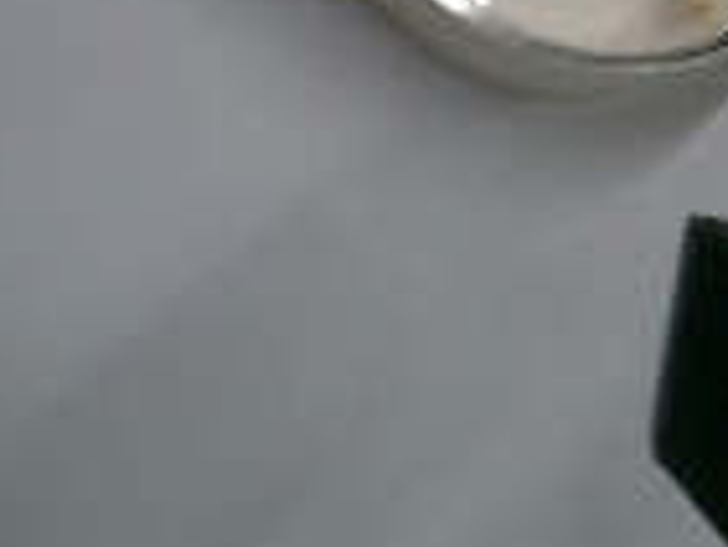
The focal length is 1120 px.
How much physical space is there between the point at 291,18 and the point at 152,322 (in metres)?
0.051

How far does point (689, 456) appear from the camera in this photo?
10.3cm

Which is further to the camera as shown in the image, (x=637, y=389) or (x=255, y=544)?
(x=637, y=389)

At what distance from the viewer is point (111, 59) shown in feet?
0.484

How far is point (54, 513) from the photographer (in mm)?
122

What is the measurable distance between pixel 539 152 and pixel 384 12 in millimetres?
29

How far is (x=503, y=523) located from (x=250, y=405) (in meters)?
0.032

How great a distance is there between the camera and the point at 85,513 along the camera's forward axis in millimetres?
123

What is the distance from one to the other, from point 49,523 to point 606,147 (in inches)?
3.60

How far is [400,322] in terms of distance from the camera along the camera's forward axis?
14.5cm

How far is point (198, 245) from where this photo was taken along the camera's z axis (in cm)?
14.1

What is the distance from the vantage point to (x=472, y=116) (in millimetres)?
161

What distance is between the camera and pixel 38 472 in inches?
4.86

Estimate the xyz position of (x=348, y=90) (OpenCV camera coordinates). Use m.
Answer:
(-0.003, -0.025, 0.157)

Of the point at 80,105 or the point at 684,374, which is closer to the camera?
the point at 684,374

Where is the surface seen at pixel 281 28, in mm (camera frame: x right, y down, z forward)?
(-12, -34, 157)

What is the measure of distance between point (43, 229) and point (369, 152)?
0.045m

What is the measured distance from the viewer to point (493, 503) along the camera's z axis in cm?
13.9

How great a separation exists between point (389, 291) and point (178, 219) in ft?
0.092

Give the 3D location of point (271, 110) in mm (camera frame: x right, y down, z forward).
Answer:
(-13, -22, 152)

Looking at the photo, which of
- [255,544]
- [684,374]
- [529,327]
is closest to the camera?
[684,374]

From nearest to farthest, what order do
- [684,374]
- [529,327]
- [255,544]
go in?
[684,374], [255,544], [529,327]

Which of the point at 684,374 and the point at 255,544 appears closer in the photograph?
the point at 684,374
